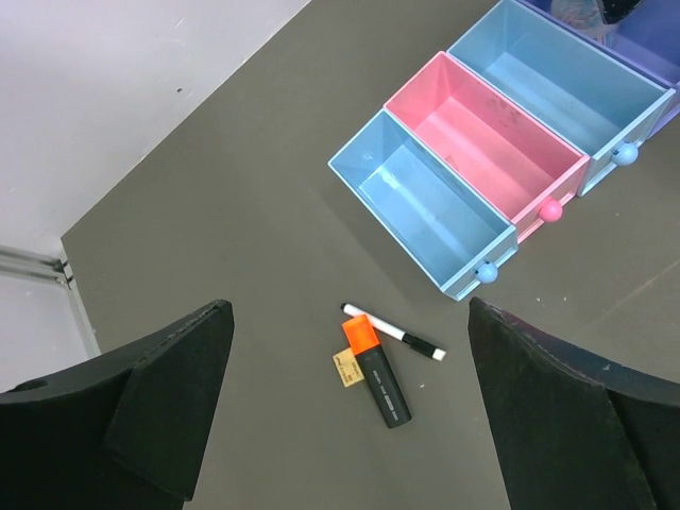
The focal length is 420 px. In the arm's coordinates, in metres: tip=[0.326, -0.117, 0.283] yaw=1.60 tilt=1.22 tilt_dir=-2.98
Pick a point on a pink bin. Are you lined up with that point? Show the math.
Pink bin: pixel (521, 165)
Spot straight below the gripper: (454, 361)
Gap right in the picture ≈ 0.080 m
Gap up in the picture ≈ 0.179 m
Picture right, in the arm's axes = (cos(yaw), sin(yaw)) = (cos(1.60), sin(1.60)) = (-0.029, 1.000)
Picture up, in the arm's axes = (-sin(yaw), cos(yaw)) = (-1.000, -0.029)
Move = gap right · picture right + gap up · picture up = 0.080 · (-0.029, 1.000) + 0.179 · (-1.000, -0.029) = (-0.181, 0.075) m
New position = tip + move = (0.326, -0.117) + (-0.181, 0.075) = (0.145, -0.042) m
Distance to move = √((-0.181)² + 0.075²) = 0.196 m
Lined up (within 0.02 m)? 0.196 ≥ 0.02, so no
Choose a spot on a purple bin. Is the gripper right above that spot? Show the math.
Purple bin: pixel (645, 39)
Spot straight below the gripper: (454, 361)
Gap right in the picture ≈ 0.199 m
Gap up in the picture ≈ 0.278 m
Picture right, in the arm's axes = (cos(yaw), sin(yaw)) = (cos(1.60), sin(1.60)) = (-0.029, 1.000)
Picture up, in the arm's axes = (-sin(yaw), cos(yaw)) = (-1.000, -0.029)
Move = gap right · picture right + gap up · picture up = 0.199 · (-0.029, 1.000) + 0.278 · (-1.000, -0.029) = (-0.284, 0.191) m
New position = tip + move = (0.326, -0.117) + (-0.284, 0.191) = (0.042, 0.074) m
Distance to move = √((-0.284)² + 0.191²) = 0.342 m
Lined up (within 0.02 m)? 0.342 ≥ 0.02, so no
